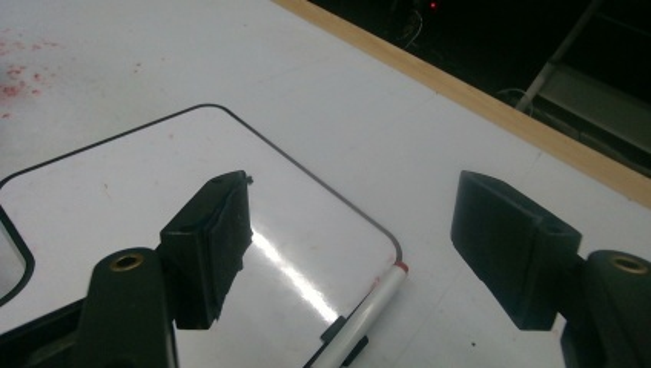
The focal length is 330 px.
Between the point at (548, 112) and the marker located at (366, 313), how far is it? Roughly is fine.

about 156 centimeters

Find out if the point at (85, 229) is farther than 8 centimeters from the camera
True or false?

true

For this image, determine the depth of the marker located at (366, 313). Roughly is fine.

about 17 centimeters

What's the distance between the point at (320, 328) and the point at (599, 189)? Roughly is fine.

about 29 centimeters

